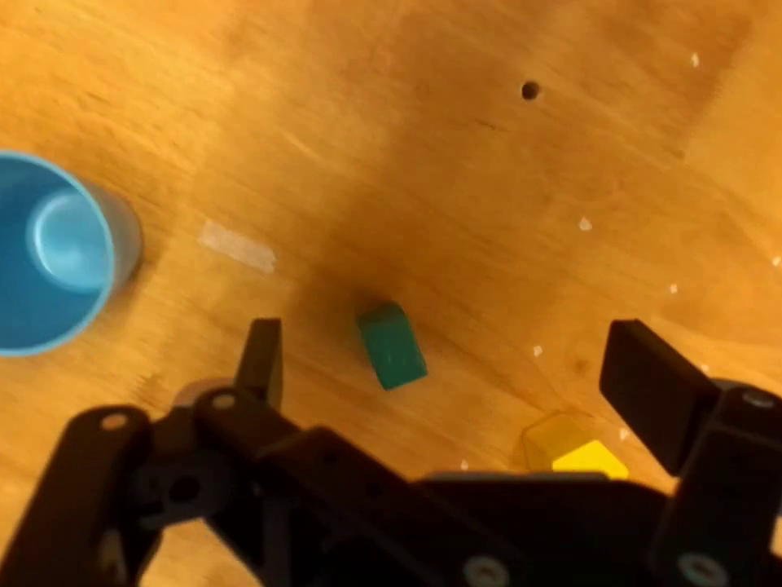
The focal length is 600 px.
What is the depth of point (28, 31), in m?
0.277
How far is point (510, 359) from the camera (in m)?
0.320
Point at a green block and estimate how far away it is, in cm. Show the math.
Position in the image: (393, 347)
Opposite edges: (366, 354), (415, 334)
Apparent size = √((415 - 366)² + (354 - 334)²) = 53 px
Physical size ≈ 2.4 cm
Depth = focal length × physical size / apparent size = 600 × 2.4 / 53 = 27.2 cm
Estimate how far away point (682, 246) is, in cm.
32.0
